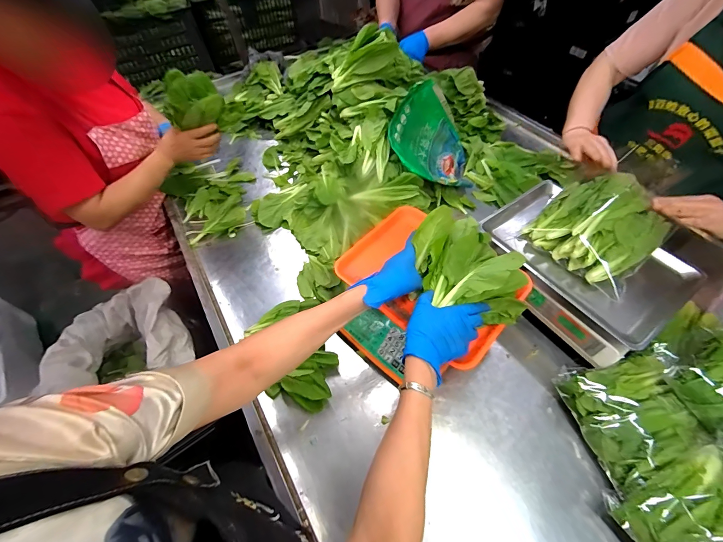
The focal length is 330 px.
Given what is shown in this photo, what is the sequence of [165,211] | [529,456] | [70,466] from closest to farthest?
[70,466], [529,456], [165,211]

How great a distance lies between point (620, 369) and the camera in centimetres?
55.1

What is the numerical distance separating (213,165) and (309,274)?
1.809ft

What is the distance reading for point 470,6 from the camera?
1.068 metres

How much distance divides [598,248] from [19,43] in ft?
3.672

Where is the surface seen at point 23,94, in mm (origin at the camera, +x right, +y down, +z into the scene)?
(-638, -332, 618)

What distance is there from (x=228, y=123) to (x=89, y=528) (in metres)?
0.789

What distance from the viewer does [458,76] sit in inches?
39.92

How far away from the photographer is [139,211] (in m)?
0.843

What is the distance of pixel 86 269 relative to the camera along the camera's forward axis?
2.927 ft

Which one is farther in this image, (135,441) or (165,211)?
(165,211)

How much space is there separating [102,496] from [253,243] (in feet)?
2.168

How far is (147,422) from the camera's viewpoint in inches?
10.72

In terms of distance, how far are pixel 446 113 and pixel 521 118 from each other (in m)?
0.358

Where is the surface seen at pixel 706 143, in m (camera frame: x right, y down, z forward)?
(0.723, -0.266, 0.687)

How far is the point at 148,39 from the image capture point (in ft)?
4.817

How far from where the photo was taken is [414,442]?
1.230 feet

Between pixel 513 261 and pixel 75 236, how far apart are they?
101.3cm

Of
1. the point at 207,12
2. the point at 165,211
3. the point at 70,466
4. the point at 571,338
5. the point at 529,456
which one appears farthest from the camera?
the point at 207,12

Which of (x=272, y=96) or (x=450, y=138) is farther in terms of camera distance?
(x=272, y=96)

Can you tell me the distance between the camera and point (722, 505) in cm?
42.1

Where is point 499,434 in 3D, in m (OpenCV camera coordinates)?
(0.235, 0.278, 0.559)

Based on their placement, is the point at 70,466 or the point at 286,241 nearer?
the point at 70,466
